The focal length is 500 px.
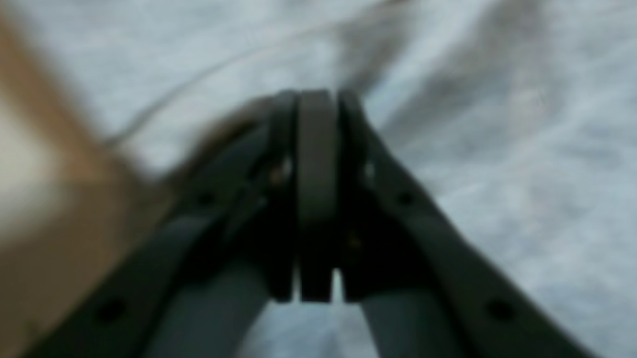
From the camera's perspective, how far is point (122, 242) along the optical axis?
13.2cm

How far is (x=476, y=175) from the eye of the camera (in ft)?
0.45

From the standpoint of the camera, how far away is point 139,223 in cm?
13.0

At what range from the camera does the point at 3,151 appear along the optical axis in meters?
0.12

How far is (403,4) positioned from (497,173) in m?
0.05

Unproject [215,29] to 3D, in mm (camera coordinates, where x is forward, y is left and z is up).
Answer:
(118, 25, 36)

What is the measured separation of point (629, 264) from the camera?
151 millimetres

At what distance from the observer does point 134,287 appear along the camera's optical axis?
68 millimetres

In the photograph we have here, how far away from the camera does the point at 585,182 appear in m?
0.14

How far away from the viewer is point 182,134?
121 millimetres

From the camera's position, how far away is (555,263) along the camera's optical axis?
0.15m

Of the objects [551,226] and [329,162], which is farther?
[551,226]

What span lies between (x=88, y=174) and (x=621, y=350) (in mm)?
168

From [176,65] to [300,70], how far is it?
30 mm

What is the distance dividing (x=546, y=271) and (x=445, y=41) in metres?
0.07

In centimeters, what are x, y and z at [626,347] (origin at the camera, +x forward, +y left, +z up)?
(16.3, -9.8, -5.3)

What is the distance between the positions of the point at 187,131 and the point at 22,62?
1.60 inches

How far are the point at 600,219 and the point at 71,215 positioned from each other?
14.5 cm

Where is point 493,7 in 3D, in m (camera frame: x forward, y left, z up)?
(0.124, -0.044, 0.044)
